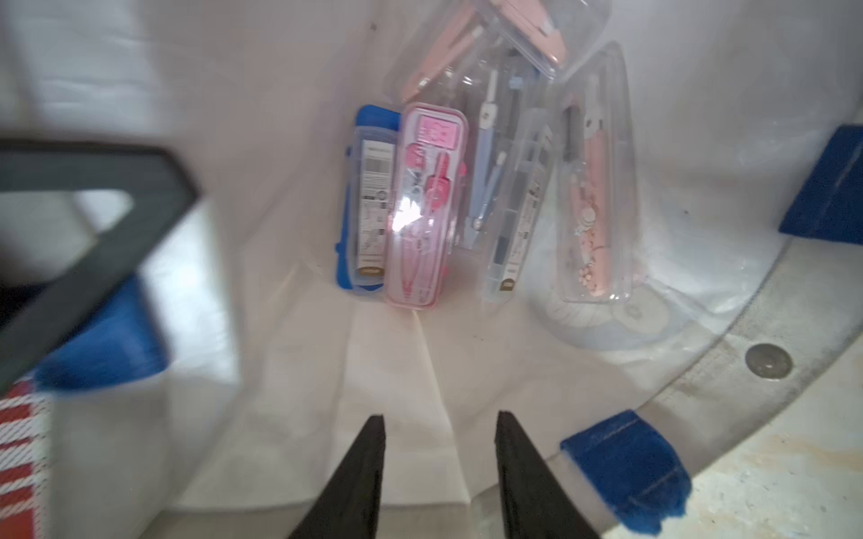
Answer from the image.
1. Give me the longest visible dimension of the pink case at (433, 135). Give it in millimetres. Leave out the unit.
147
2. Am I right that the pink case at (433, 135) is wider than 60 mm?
no
